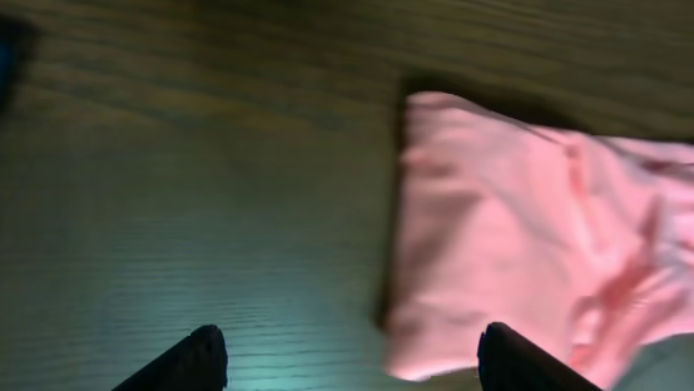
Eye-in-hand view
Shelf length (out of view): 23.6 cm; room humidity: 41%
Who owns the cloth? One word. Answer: Unknown
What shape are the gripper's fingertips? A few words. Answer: Narrow with rounded ends
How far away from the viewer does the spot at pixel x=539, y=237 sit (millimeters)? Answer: Roughly 295 mm from the viewpoint.
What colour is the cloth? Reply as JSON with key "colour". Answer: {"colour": "pink"}
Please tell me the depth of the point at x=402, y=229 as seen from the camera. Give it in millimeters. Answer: It's about 272 mm away.
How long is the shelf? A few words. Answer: 23.6 cm long
